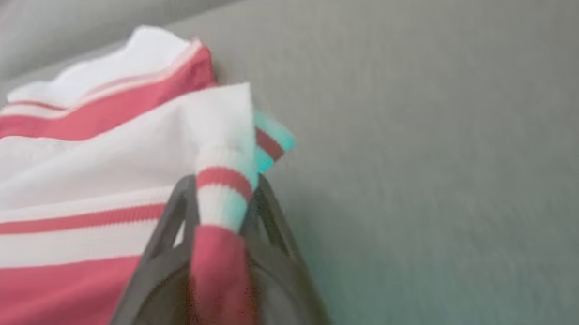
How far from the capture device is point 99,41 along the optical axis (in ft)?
1.84

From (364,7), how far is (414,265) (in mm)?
191

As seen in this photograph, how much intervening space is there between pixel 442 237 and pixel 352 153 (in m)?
0.05

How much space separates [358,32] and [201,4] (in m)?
0.33

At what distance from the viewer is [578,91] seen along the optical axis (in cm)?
20.9

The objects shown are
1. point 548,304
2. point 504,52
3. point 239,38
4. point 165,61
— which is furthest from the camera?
point 239,38

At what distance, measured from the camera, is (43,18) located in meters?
0.60

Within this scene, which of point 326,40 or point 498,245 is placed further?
point 326,40

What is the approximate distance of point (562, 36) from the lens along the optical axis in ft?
0.78

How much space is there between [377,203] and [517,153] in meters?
0.06

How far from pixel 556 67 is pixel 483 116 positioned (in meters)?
0.04

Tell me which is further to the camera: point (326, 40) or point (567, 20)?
point (326, 40)

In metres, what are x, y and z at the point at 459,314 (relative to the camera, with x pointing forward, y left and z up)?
(0.157, -0.053, -0.048)

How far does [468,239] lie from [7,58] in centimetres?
63.8

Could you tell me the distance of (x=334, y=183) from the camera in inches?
7.96

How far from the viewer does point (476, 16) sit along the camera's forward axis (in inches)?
10.44

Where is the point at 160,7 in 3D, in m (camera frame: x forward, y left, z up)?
(0.554, 0.159, 0.193)

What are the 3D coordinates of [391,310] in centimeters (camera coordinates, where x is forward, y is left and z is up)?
(16.2, -3.3, -4.9)

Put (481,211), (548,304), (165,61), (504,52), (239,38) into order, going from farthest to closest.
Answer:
(239,38) → (165,61) → (504,52) → (481,211) → (548,304)

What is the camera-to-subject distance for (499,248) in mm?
169

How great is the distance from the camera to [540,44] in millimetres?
236

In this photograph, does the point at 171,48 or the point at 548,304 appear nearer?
the point at 548,304

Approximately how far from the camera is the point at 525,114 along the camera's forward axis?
0.21m
